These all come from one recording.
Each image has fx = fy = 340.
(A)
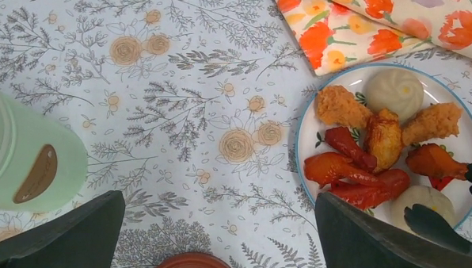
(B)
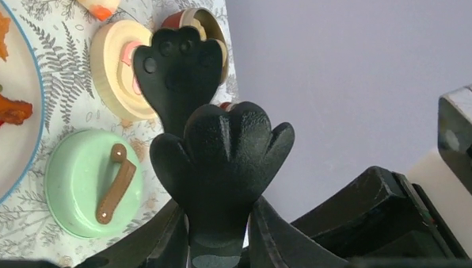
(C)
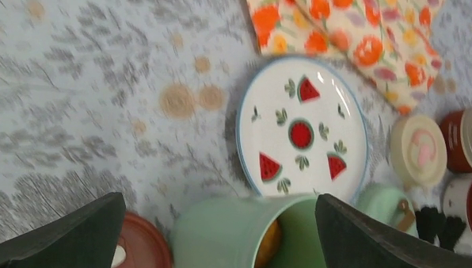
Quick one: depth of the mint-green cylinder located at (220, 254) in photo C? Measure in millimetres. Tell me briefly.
Maybe 242 millimetres.
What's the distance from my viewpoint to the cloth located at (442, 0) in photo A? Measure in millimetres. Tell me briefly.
388 millimetres.
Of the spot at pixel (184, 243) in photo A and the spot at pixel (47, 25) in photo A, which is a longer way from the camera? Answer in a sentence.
The spot at pixel (47, 25) in photo A is farther.
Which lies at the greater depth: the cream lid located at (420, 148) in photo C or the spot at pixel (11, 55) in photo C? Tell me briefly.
the cream lid located at (420, 148) in photo C
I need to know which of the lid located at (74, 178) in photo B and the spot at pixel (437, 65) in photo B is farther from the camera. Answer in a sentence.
The spot at pixel (437, 65) in photo B is more distant.
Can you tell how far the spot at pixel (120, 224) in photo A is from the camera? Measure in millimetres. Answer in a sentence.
That's 141 millimetres.
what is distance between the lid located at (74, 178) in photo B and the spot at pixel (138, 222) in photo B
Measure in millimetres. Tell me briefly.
Around 122 millimetres.
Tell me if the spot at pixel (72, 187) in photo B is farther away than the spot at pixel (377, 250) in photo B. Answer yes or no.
Yes.
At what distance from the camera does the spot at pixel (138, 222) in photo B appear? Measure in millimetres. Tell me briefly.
About 393 millimetres from the camera.
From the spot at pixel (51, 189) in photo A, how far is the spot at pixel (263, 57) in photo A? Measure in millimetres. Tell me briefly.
Estimated: 276 millimetres.
